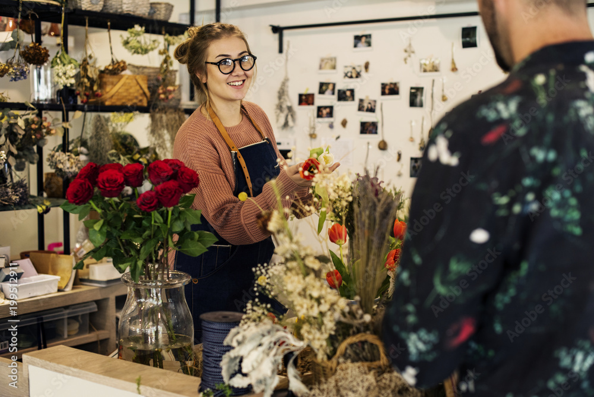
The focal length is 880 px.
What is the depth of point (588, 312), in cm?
161.3
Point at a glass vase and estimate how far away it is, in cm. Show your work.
Position in the image: (158, 324)
Endpoints: (152, 280), (163, 368)
Span in the image = √((163 − 152)² + (368 − 280)²) = 89 px
Physical span ≈ 22.7 cm
Distance from the camera = focal length × physical span ÷ span in the image = 880 × 22.7 ÷ 89 = 224.4 cm
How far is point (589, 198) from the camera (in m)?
1.613
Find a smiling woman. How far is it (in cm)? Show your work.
Position in the image: (230, 170)
Endpoints: (225, 25), (234, 310)
Span in the image = √((234 − 225)² + (310 − 25)²) = 285 px
Physical span ≈ 93.1 cm
Distance from the camera = focal length × physical span ÷ span in the image = 880 × 93.1 ÷ 285 = 287.5 cm
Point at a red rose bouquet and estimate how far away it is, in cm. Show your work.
Position in the image: (138, 214)
Endpoints: (66, 192), (215, 239)
Span in the image = √((215 − 66)² + (239 − 192)²) = 156 px
Physical span ≈ 39.2 cm
Distance from the camera = focal length × physical span ÷ span in the image = 880 × 39.2 ÷ 156 = 221.1 cm
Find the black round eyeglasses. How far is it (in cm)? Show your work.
Position in the image: (231, 63)
Endpoints: (205, 63), (255, 61)
Span in the image = √((255 − 205)² + (63 − 61)²) = 50 px
Physical span ≈ 16.3 cm
Distance from the camera = focal length × physical span ÷ span in the image = 880 × 16.3 ÷ 50 = 286.9 cm
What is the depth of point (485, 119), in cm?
161.8
